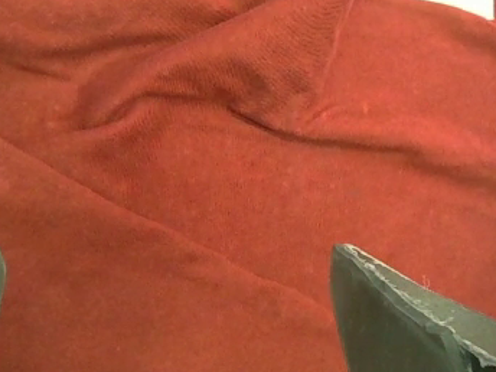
Input: Lateral offset, tool tip to the maroon cloth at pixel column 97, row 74? [millimetres] Roughly is fine. Reply in plain English.
Output: Measured sideways from the fingers, the position of the maroon cloth is 34 mm to the left.
Input: Moving forward 50 mm along where it's aimed, does the hand stay short of the maroon cloth? Answer yes or no.
Output: yes
